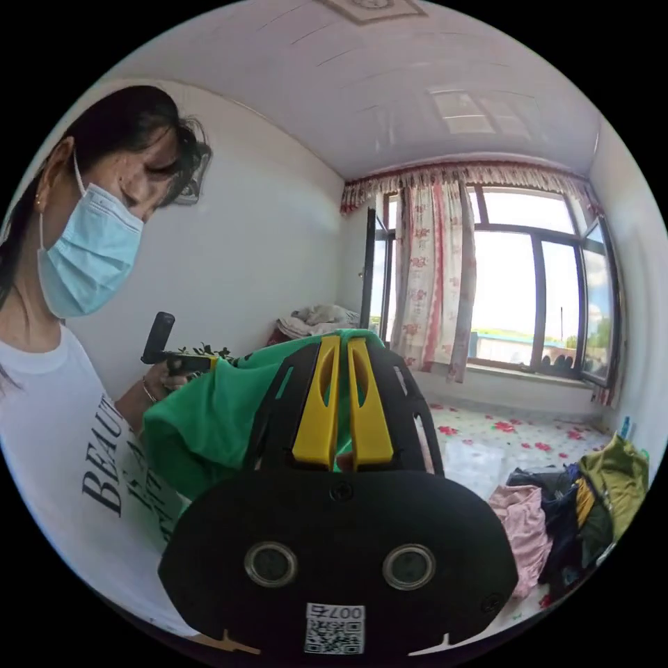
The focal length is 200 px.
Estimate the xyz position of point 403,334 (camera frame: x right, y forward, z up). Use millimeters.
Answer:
(667, 1837, 77)

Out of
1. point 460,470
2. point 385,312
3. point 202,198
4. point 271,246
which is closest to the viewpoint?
point 460,470

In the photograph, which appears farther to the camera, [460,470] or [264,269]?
[264,269]

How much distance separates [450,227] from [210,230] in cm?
206.1

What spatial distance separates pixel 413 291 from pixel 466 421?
1.235m

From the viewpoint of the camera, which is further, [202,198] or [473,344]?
[473,344]

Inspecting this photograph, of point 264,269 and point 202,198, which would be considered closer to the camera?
point 202,198

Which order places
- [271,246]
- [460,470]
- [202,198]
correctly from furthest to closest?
1. [271,246]
2. [202,198]
3. [460,470]

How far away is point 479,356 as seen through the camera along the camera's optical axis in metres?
1.611

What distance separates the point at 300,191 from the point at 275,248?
68.3cm

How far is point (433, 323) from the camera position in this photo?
66.00 inches

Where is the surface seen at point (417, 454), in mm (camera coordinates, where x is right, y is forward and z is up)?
(28, 57, -38)

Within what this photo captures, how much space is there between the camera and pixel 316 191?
5.595 ft

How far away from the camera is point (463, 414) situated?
1331 millimetres

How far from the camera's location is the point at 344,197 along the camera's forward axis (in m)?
1.996

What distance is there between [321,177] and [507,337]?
2.516 m

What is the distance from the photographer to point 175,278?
100.1 cm

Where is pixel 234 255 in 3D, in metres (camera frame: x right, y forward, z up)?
(-0.762, 1.295, 0.661)

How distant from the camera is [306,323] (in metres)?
1.753

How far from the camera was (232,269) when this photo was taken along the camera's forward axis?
1.309 meters

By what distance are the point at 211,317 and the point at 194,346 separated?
242 mm

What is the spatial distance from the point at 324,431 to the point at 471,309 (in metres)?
1.899

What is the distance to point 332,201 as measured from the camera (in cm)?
189.5
